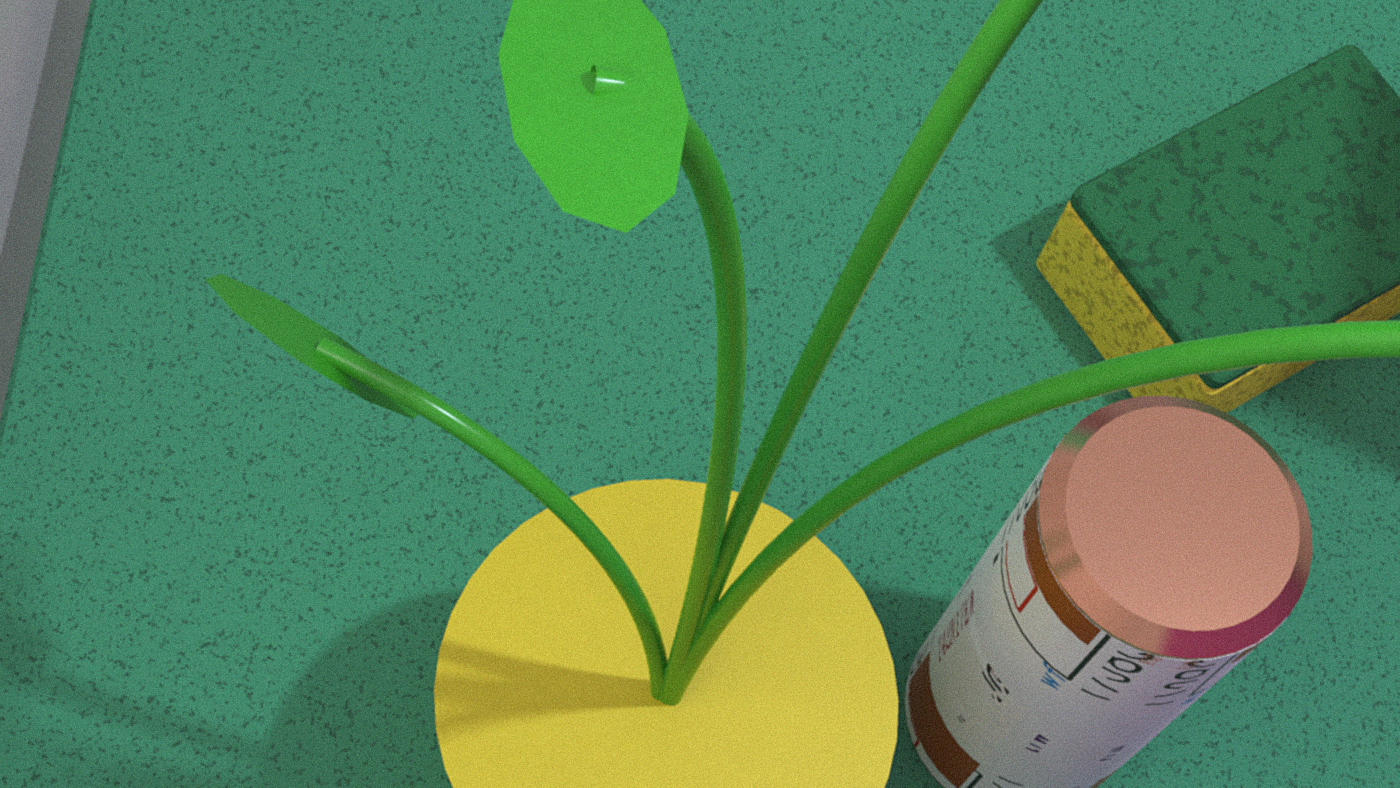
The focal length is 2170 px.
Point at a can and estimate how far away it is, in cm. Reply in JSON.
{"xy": [1110, 598], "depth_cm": 39.8}
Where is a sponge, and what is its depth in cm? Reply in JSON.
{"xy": [1242, 227], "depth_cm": 54.5}
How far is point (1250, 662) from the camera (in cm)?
54.0
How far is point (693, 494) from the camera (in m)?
0.451
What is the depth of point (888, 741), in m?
0.434
